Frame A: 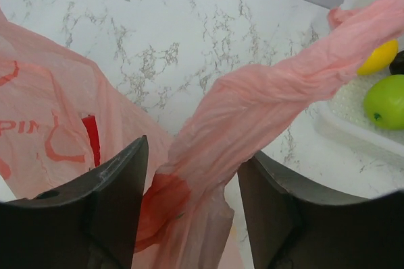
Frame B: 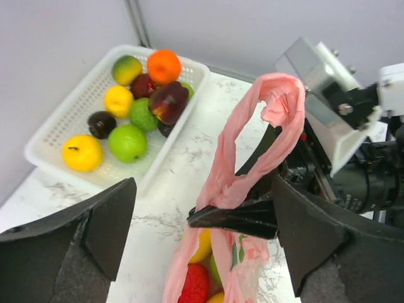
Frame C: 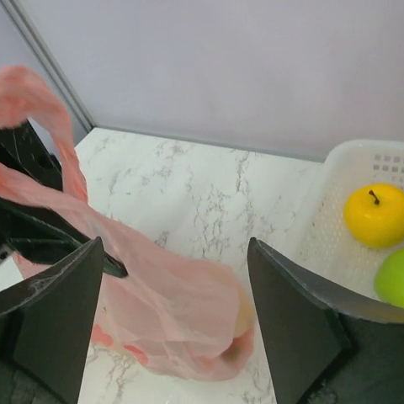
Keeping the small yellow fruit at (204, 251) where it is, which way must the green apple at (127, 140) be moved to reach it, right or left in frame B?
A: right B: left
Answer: A
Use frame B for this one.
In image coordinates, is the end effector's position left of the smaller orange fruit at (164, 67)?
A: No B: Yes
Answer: A
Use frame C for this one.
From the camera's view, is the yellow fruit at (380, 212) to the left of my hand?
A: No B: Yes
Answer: A
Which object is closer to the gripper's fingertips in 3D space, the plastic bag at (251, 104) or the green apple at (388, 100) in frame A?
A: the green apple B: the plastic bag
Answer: B
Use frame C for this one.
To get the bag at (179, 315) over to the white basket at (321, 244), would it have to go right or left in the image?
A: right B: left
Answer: A
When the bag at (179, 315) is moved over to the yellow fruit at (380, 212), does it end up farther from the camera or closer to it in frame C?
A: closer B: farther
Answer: B
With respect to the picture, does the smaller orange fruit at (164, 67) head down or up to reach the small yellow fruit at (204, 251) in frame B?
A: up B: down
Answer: B
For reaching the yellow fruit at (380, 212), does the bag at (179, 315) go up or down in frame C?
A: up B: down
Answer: A
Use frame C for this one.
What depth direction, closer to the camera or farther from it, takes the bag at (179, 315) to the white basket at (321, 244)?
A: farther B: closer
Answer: A
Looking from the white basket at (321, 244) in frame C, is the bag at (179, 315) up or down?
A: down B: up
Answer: A
